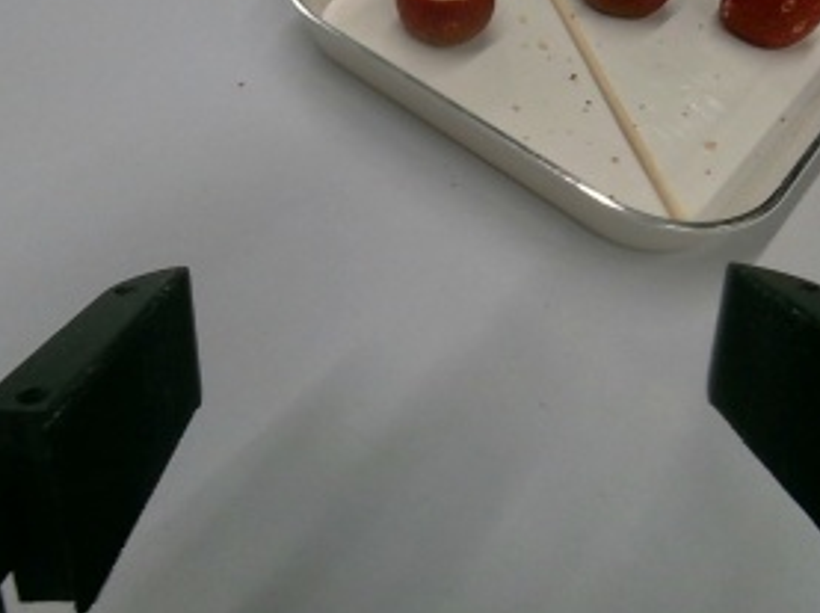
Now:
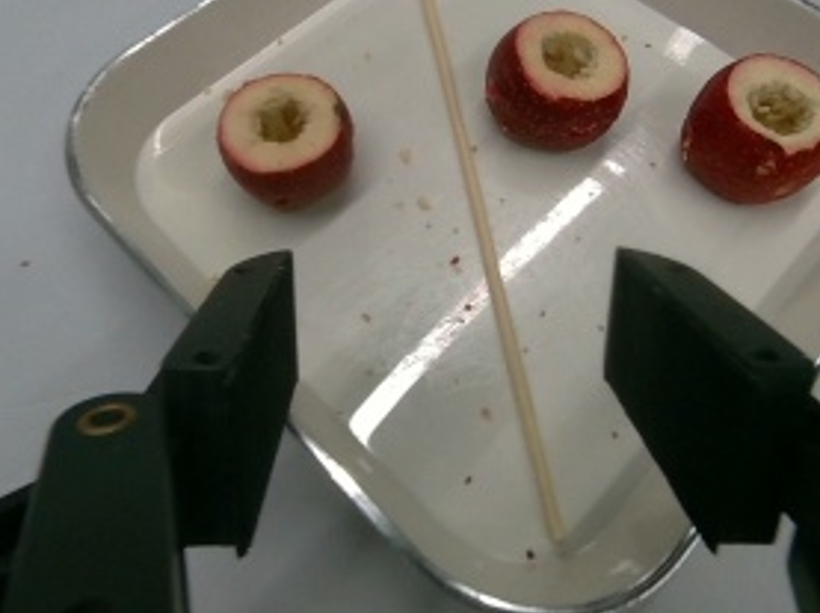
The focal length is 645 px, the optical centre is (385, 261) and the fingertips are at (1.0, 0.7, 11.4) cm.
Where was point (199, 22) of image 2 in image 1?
out of view
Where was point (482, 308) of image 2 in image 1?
[598, 102]
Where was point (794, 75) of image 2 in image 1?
out of view
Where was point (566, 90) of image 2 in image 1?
out of view
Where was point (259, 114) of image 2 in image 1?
out of view
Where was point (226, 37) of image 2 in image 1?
out of view
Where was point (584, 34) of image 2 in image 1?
out of view
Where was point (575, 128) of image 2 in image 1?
out of view
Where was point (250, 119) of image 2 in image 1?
out of view
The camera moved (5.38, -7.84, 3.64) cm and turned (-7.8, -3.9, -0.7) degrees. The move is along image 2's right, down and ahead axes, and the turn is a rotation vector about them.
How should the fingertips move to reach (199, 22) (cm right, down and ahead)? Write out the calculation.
In image 1: out of view, so can't triangulate
Estimated depth ≈ 15.4 cm
Right of the camera = (x - centre x) × depth / focal length = (199 - 385) × 15.4 / 645 = -4.4 cm
Down from the camera = (y - centre y) × depth / focal length = (22 - 261) × 15.4 / 645 = -5.7 cm
From the fingertips = (right, down, depth) - fingertips = (-4.4, -5.7, 15.4) - (1.0, 0.7, 11.4) = (-5.4, -6.4, 4.0) cm
Between the fingers? no
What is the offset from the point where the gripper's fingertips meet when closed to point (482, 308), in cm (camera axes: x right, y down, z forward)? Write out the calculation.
In image 1: (598, 102)
Lens distortion: small
With the camera's turn undone = (598, 102) rotated by (7.8, 3.9, 0.7) degrees = (662, 2)
Shift in y = 2 - 308 = -306 px
Pixels from centre = 2 - 261 = -259 px
Depth = (focal length × move down - pixels from centre × move ahead) / shift = (645 × (-7.84) - (-259) × 3.64) / (-306) = (-5056.8 - (-942.76)) / (-306) = -4114.04 / (-306) = 13.4 cm
Right of the camera = (x - centre x) × depth / focal length = (482 - 385) × 13.4 / 645 = 2.0 cm
Down from the camera = (y - centre y) × depth / focal length = (308 - 261) × 13.4 / 645 = 1.0 cm
From the fingertips = (right, down, depth) - fingertips = (2.0, 1.0, 13.4) - (1.0, 0.7, 11.4) = (1.0, 0.3, 2.0) cm
Between the fingers? no
